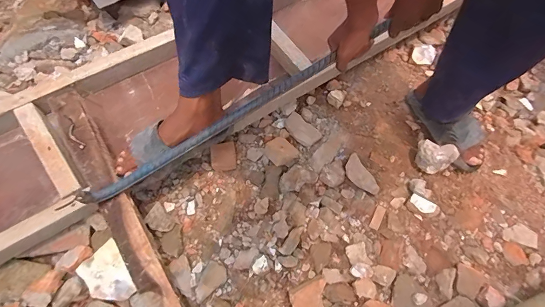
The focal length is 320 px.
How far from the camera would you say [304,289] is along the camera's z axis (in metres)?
0.614

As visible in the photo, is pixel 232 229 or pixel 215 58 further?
pixel 232 229

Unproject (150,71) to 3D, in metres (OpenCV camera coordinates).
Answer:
(-0.300, -0.203, 0.784)

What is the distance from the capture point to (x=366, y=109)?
83.9cm

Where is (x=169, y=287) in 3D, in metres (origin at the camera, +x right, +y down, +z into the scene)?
(-0.183, 0.238, 0.564)

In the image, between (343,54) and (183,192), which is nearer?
(343,54)

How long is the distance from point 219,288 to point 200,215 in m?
0.159

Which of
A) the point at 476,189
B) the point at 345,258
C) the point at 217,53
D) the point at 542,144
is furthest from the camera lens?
the point at 542,144

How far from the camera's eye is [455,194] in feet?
2.422

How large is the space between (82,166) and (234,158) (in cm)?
30.8

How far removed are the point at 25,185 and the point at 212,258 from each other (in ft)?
1.355

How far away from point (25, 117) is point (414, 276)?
2.866 ft

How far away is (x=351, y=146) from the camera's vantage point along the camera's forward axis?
0.782m

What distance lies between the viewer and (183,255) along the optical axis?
26.22 inches

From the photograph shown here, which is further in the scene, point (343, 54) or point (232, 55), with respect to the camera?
point (343, 54)

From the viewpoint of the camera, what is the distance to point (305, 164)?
75.7 cm

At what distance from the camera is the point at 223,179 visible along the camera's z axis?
73.8 centimetres

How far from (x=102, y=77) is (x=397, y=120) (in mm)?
723

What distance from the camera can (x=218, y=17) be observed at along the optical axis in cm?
47.7

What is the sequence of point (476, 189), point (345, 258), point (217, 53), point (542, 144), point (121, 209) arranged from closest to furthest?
point (217, 53)
point (121, 209)
point (345, 258)
point (476, 189)
point (542, 144)

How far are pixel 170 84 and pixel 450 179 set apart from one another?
71.6 cm

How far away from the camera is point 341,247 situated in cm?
68.6

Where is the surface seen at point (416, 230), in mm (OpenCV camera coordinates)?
(319, 170, 701)
